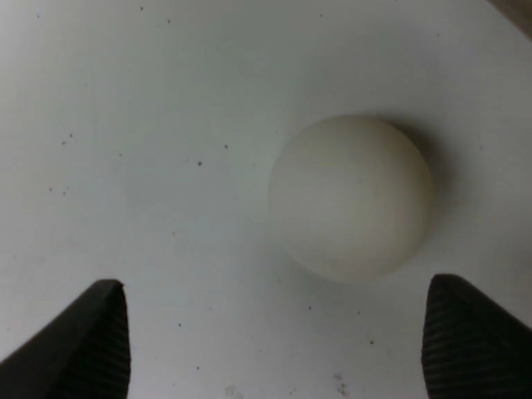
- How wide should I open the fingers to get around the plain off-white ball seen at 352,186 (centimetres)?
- 3.8 centimetres
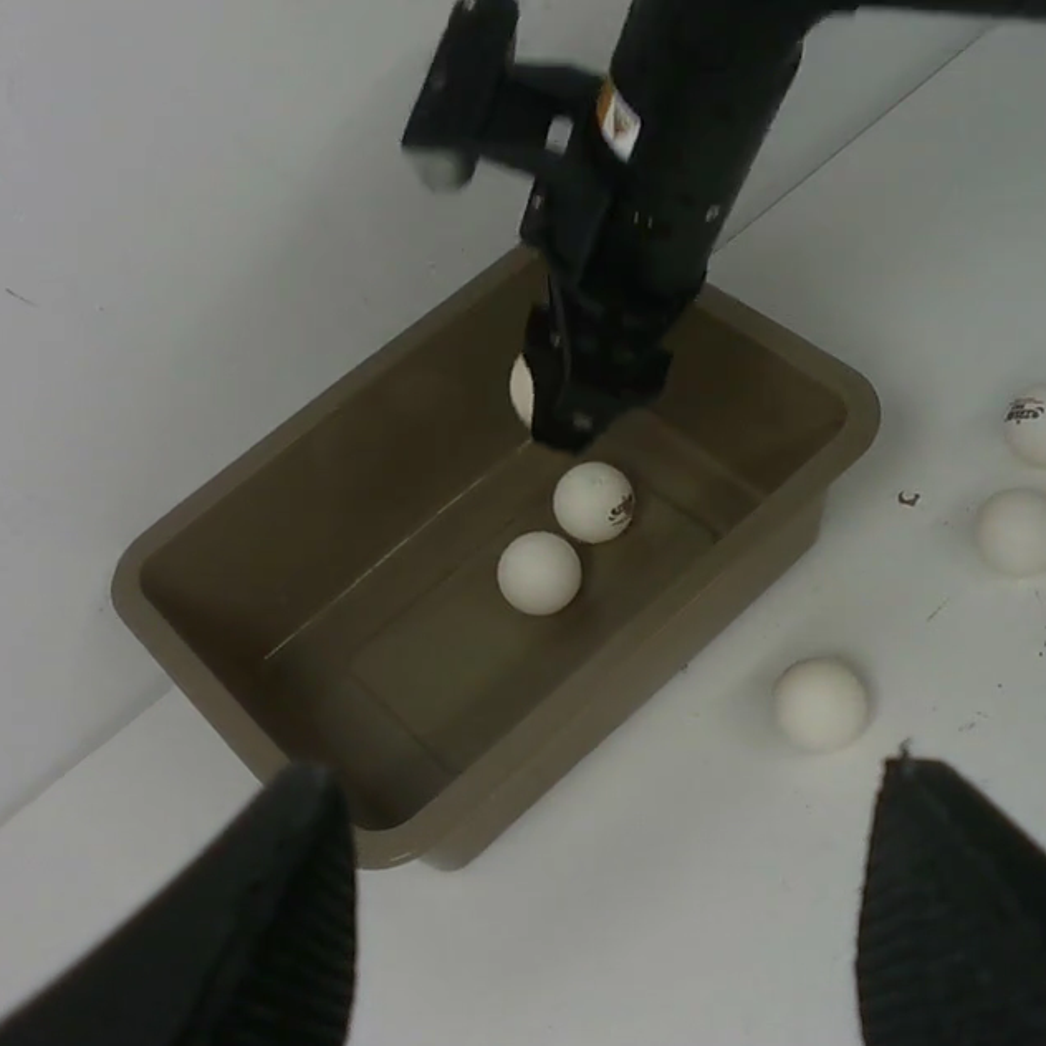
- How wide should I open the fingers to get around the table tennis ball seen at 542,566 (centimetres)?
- 3.9 centimetres
